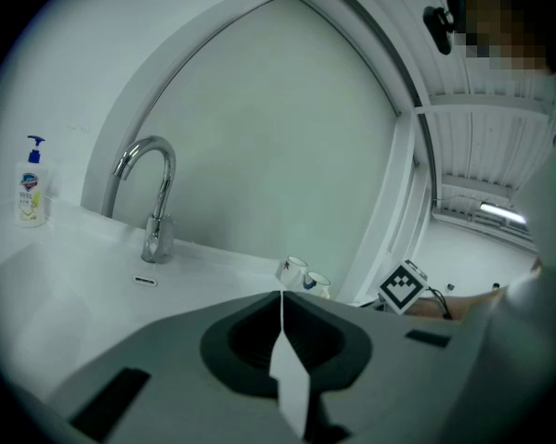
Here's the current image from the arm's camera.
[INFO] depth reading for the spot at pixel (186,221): 456 mm
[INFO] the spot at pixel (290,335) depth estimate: 89 mm
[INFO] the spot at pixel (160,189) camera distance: 237 mm
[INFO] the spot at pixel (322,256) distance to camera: 874 mm
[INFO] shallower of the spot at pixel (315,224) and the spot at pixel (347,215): the spot at pixel (315,224)
